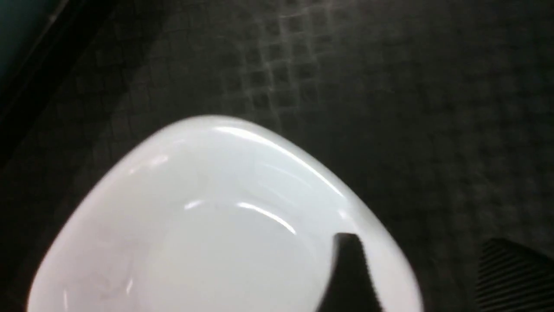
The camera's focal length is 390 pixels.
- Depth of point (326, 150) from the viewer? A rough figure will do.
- ~16 centimetres
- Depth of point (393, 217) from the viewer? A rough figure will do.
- ~16 centimetres
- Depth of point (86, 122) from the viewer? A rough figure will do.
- ~16 centimetres
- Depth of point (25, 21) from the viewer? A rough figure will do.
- ~15 centimetres
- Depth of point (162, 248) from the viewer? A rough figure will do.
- ~15 centimetres
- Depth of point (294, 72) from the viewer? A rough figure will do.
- ~16 centimetres
